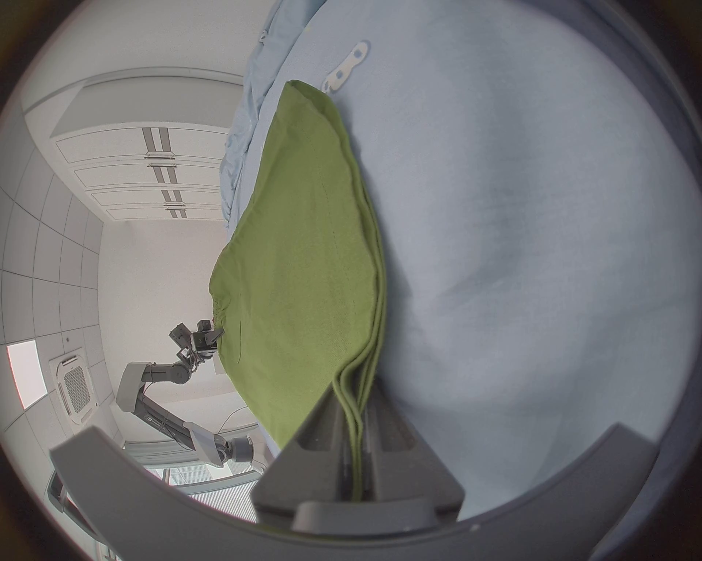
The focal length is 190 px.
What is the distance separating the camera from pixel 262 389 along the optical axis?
187mm

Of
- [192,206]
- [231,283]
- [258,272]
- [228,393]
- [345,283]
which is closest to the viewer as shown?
[345,283]

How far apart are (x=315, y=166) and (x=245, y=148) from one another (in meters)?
0.602

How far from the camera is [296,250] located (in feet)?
0.409

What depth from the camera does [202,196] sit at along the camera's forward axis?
1.489 meters

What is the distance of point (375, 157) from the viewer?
73mm

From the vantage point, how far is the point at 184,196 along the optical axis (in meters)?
1.400

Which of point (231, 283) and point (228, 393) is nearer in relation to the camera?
point (231, 283)

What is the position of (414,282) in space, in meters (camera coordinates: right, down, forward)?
(0.022, 0.000, 0.063)

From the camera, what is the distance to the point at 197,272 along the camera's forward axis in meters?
2.518

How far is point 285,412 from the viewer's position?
14.5 centimetres

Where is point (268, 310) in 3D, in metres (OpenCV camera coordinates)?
(-0.075, 0.027, 0.167)

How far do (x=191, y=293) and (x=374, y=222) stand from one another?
11.828 ft

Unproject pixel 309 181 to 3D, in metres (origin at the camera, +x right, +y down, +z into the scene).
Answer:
(-0.025, -0.063, 0.109)

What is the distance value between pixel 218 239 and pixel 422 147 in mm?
3274

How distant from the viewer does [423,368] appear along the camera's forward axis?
0.198ft

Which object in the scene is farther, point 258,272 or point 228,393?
point 228,393

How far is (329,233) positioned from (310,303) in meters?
0.043

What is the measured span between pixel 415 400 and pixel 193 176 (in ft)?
6.486

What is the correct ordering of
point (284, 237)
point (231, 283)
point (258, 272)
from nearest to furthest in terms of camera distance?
1. point (284, 237)
2. point (258, 272)
3. point (231, 283)

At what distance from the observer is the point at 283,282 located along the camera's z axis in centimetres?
14.2

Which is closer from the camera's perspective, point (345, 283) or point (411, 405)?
point (411, 405)
